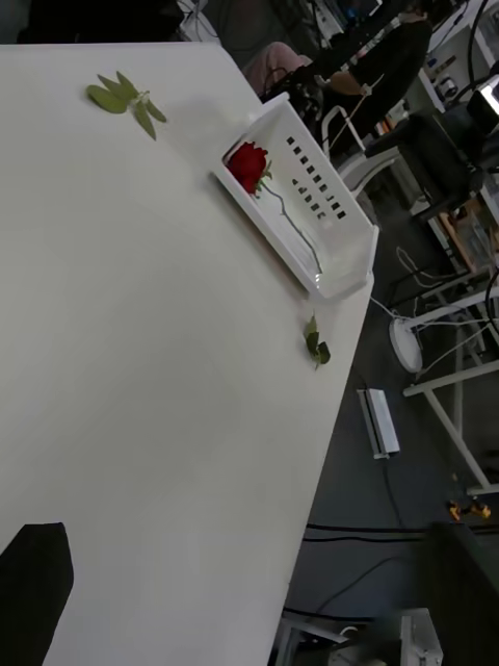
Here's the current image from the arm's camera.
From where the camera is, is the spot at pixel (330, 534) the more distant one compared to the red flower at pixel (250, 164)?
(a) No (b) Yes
b
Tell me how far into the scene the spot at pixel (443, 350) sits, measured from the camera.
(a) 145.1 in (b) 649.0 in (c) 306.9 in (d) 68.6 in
a
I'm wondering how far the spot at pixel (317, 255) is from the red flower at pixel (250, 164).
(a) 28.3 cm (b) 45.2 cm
a
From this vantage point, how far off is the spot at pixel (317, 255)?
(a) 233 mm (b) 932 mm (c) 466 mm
b
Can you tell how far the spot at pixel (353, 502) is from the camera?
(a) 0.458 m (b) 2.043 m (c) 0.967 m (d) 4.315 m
b
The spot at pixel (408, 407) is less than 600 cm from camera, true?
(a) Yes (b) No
a
